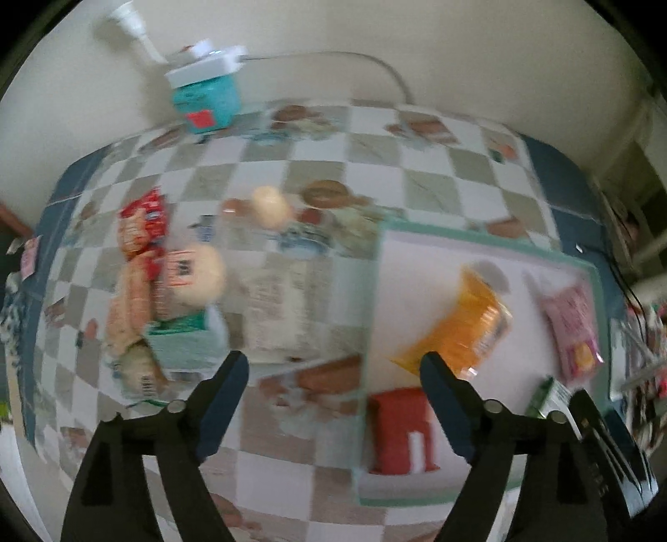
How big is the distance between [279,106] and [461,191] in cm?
29.1

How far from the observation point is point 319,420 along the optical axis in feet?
0.604

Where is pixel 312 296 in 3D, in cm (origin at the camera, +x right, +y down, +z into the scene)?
(-1.7, 0.8, 21.9)

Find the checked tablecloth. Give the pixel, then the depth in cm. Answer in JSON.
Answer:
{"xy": [375, 167], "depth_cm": 26.6}

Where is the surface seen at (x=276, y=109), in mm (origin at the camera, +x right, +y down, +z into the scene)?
(-85, -268, 314)

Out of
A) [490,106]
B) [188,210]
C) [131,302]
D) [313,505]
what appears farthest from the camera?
[490,106]

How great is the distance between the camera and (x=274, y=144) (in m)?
0.285

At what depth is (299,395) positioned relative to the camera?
7.52 inches

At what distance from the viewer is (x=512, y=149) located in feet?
0.907

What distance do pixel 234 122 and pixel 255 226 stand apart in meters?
0.215

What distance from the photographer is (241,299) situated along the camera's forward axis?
0.219m

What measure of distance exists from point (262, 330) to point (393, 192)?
0.618ft

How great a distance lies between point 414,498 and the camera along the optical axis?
0.461 feet

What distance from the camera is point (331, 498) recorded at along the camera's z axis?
159mm

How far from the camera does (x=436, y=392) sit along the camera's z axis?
3.49 inches

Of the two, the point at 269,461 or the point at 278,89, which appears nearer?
the point at 269,461

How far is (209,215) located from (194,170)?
0.096m

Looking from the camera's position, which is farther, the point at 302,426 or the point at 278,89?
the point at 278,89

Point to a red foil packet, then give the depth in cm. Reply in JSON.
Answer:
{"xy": [402, 430], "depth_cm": 15.3}
